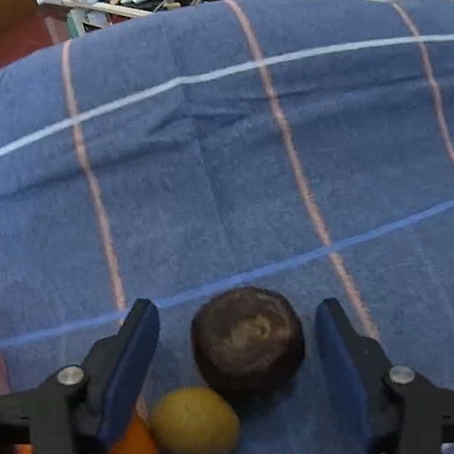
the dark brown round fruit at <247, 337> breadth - 3.5 centimetres.
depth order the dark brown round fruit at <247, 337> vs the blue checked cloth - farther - The blue checked cloth.
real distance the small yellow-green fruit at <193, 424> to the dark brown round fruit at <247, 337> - 3.2 centimetres.
